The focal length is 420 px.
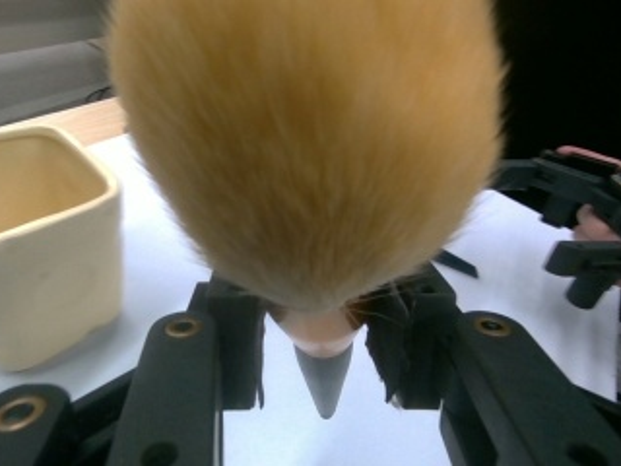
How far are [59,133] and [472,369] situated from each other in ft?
0.792

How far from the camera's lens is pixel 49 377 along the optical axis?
231mm

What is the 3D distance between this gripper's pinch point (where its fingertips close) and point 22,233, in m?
0.135

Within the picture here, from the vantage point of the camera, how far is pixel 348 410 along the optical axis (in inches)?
10.87

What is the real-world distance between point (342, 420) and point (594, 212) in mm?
243

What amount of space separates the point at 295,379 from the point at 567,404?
241mm

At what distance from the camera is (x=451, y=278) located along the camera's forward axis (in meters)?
0.407

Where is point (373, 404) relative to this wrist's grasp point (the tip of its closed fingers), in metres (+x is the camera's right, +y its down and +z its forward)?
(0.042, 0.107, 0.171)

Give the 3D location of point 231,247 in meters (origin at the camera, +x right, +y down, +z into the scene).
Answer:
(-0.011, 0.002, 0.060)

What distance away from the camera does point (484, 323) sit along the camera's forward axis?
75 millimetres

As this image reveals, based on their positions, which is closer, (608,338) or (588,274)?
(588,274)

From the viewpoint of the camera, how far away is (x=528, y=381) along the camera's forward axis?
0.060 meters

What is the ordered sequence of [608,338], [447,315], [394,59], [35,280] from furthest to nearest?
[608,338] → [35,280] → [447,315] → [394,59]

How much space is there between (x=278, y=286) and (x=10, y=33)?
5.493 feet

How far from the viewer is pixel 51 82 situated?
1.570 m

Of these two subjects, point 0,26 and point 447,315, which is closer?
point 447,315

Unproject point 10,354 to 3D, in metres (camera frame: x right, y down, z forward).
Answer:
(-0.160, 0.065, 0.210)

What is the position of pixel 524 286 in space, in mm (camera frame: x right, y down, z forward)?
(209, 52, 431)

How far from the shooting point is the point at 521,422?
0.053 m

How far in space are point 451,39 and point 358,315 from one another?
58 mm

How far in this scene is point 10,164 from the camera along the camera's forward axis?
8.74 inches

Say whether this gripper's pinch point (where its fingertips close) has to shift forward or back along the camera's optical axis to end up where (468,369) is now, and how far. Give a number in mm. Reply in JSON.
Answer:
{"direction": "back", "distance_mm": 47}

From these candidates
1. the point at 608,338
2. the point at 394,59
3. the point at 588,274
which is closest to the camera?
the point at 394,59

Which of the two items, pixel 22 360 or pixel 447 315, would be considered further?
pixel 22 360

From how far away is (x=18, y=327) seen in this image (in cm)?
19.9

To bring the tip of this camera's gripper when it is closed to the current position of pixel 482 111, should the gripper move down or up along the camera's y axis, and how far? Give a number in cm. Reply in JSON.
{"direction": "up", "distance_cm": 2.4}

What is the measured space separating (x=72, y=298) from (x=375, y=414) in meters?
0.200
